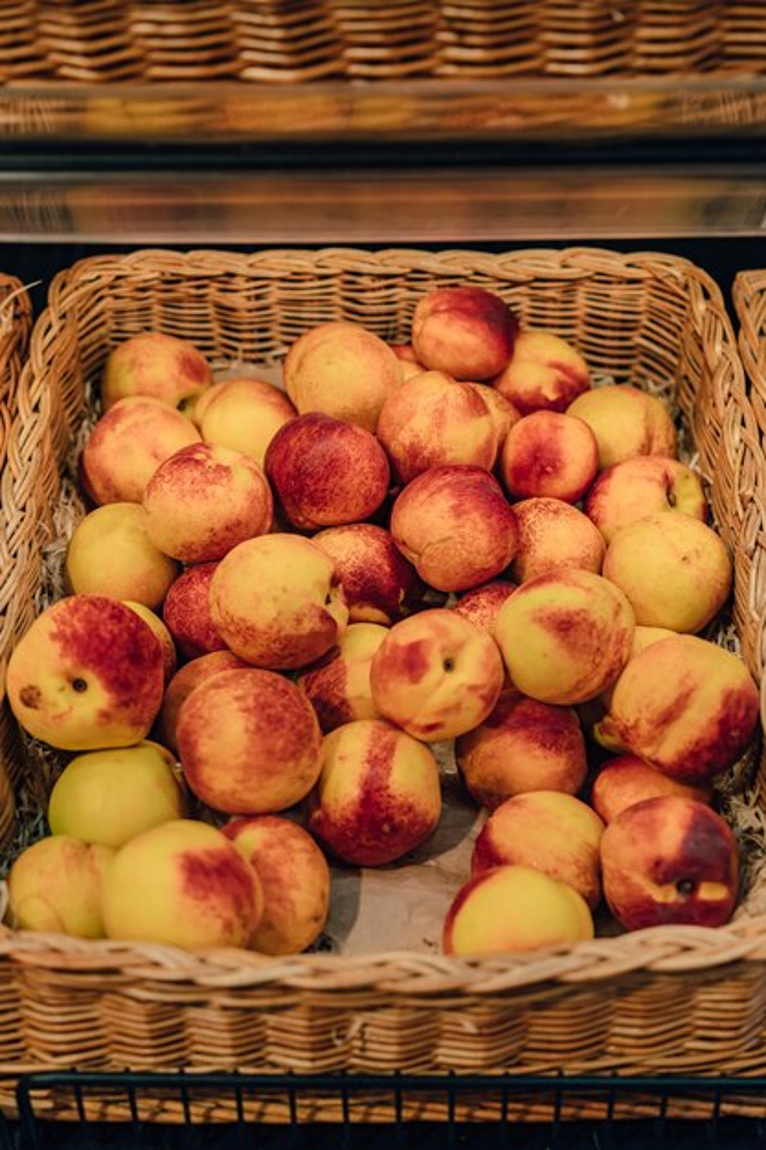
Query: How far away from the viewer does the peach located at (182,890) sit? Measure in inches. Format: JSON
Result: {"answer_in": 32.3}
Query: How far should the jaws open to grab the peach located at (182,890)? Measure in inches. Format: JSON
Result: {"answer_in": 2.8}
